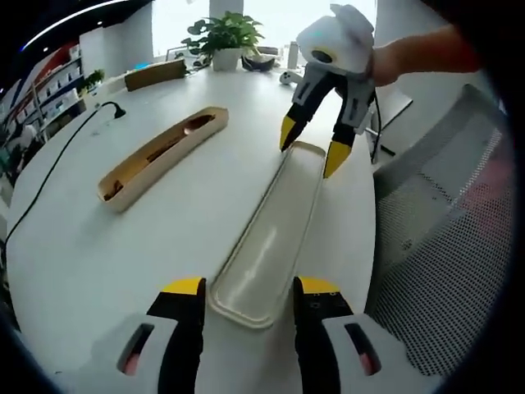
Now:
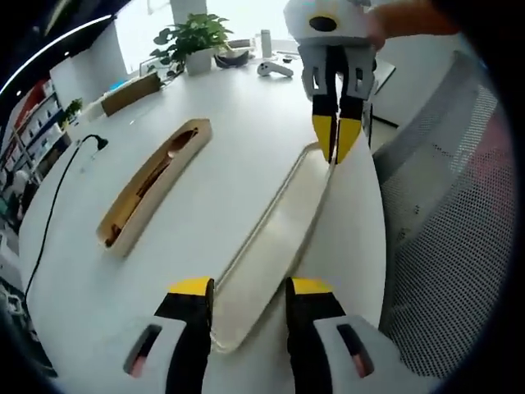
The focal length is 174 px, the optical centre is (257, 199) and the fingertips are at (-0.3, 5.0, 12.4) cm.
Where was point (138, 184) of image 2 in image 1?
[150, 151]
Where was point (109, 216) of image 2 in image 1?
[115, 172]
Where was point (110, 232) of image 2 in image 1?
[111, 188]
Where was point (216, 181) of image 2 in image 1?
[224, 162]
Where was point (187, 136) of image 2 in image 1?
[204, 120]
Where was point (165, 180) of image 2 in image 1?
[176, 151]
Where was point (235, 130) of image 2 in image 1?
[250, 124]
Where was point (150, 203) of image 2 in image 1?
[157, 169]
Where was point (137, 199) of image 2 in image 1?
[146, 163]
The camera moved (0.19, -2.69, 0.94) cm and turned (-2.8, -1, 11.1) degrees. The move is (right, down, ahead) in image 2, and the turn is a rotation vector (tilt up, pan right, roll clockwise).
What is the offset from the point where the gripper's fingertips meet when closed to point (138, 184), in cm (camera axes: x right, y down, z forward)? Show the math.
Same point in image 1: (150, 151)
Lens distortion: too large to triangulate
Depth by eye ≈ 19.0 cm
Right of the camera ≈ -15.6 cm
Down from the camera ≈ -2.0 cm
From the fingertips = (right, down, depth) - fingertips = (-15.6, -2.0, 19.0) - (-0.3, 5.0, 12.4) = (-15.3, -7.0, 6.6) cm
Would the fingertips close on that exact spot? no
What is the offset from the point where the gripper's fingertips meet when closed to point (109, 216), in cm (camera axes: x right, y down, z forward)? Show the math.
Same point in image 1: (115, 172)
Lens distortion: too large to triangulate
Depth by eye ≈ 15.4 cm
Right of the camera ≈ -17.9 cm
Down from the camera ≈ 2.1 cm
From the fingertips = (right, down, depth) - fingertips = (-17.9, 2.1, 15.4) - (-0.3, 5.0, 12.4) = (-17.6, -2.9, 3.0) cm
Would the fingertips close on that exact spot? no
